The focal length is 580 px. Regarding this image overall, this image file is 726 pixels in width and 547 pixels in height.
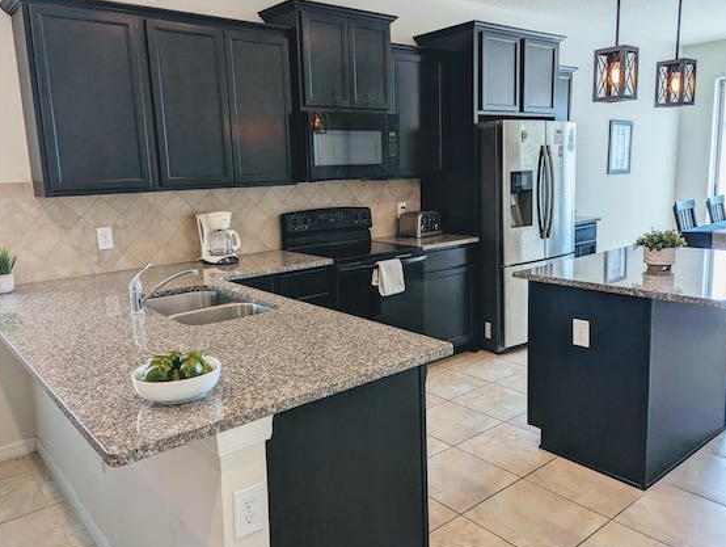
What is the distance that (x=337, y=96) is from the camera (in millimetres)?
3582

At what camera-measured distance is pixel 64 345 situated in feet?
6.11

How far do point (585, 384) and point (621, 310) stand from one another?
427mm

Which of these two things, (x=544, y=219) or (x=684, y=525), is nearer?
(x=684, y=525)

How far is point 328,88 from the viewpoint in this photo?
3.54m

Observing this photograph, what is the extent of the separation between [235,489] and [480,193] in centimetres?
330

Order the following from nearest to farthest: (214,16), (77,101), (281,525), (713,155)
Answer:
1. (281,525)
2. (77,101)
3. (214,16)
4. (713,155)

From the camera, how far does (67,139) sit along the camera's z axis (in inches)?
108

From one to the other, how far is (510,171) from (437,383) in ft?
5.21

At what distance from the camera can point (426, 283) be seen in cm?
401

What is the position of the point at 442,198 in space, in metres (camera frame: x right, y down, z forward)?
(0.62, -0.59, 4.53)

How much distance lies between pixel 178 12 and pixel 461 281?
2.55 m

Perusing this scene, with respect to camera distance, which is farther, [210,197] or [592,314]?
[210,197]

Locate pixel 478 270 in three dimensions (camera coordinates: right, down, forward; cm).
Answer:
(88, -2, 437)

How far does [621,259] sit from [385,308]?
143 cm

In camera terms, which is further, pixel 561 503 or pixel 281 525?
pixel 561 503

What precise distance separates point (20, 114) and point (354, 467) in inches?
98.3

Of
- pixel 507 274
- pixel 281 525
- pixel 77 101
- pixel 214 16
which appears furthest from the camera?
pixel 507 274

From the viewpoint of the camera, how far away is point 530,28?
5.32 meters

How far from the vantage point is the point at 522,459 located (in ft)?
9.37

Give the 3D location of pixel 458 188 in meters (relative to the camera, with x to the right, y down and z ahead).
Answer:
(0.72, -0.65, 4.38)

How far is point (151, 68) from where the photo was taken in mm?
2926

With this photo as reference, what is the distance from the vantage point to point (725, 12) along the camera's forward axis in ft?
17.8
